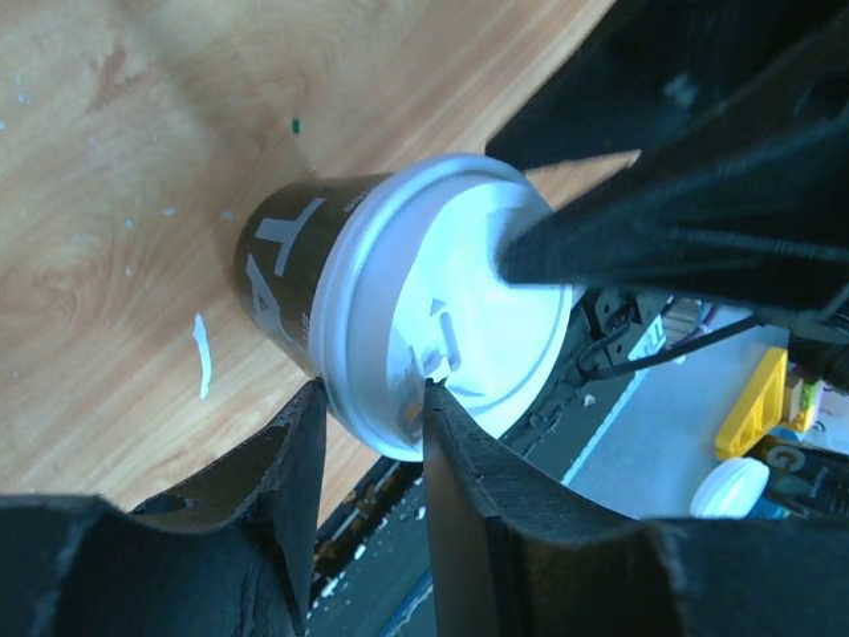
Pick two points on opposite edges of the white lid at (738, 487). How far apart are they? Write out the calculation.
Actual size ≈ 6.4 cm
Edge pixels: (699, 487), (764, 487)
Size in the image = 764 - 699 = 65 px
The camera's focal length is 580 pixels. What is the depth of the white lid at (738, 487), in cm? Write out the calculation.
Depth = focal length × actual size / size in the image = 580 × 6.4 / 65 = 57.1 cm
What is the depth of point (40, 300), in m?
0.183
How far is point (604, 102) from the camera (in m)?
0.162
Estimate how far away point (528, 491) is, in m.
0.079
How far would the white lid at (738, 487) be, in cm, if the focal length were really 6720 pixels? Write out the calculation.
Depth = focal length × actual size / size in the image = 6720 × 6.4 / 65 = 661.7 cm
